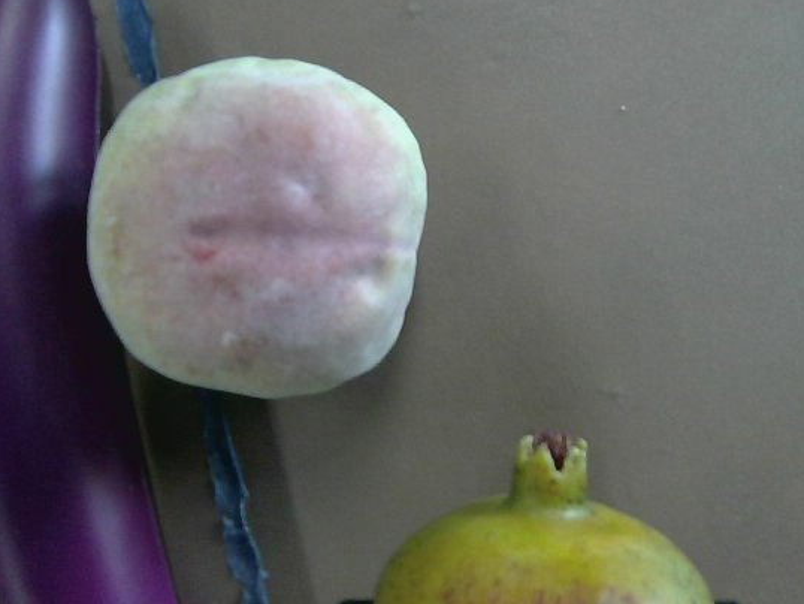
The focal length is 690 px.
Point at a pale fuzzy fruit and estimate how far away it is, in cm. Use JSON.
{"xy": [254, 227], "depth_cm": 13.2}
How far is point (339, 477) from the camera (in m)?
0.190
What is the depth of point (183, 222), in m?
0.133
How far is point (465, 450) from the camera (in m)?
0.192
